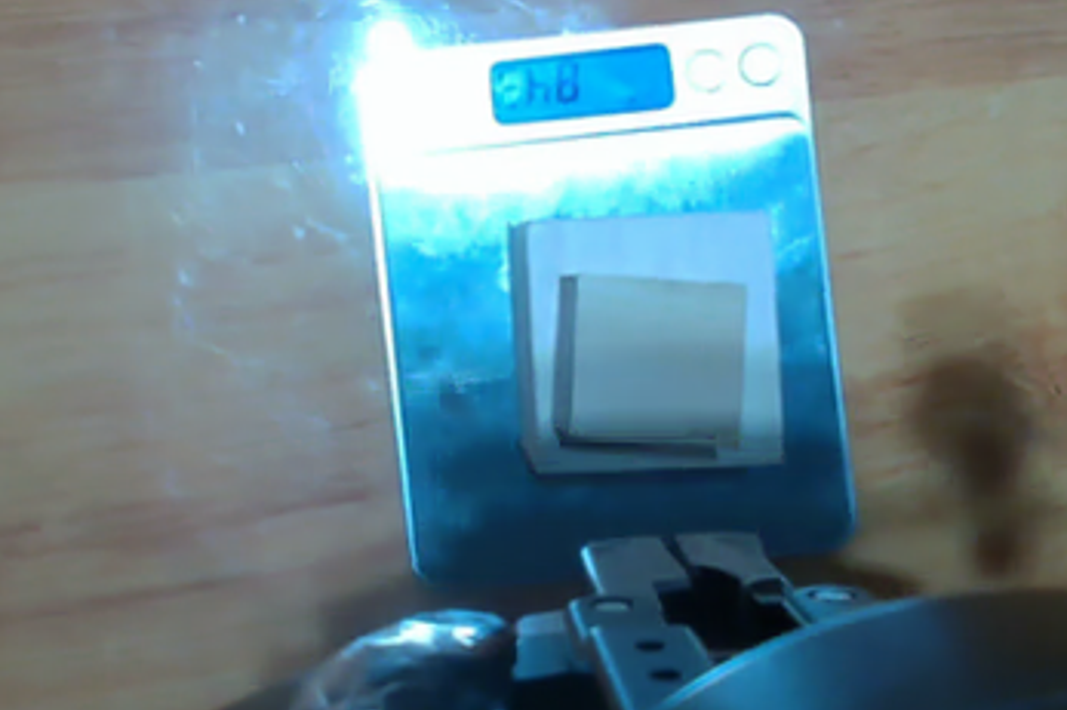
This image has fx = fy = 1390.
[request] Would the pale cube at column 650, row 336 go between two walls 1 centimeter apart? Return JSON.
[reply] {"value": false}
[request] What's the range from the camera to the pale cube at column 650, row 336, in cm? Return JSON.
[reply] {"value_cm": 25}
